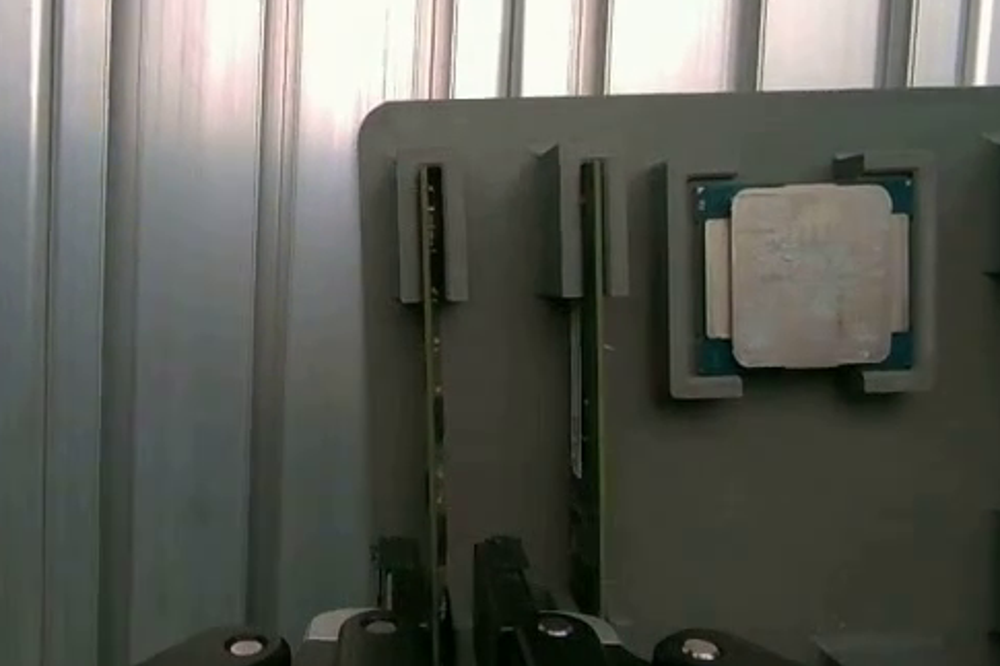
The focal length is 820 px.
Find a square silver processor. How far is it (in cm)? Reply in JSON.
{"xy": [813, 267], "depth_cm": 19.0}
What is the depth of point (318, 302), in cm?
21.0
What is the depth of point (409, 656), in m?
0.10
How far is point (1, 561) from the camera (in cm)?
21.5
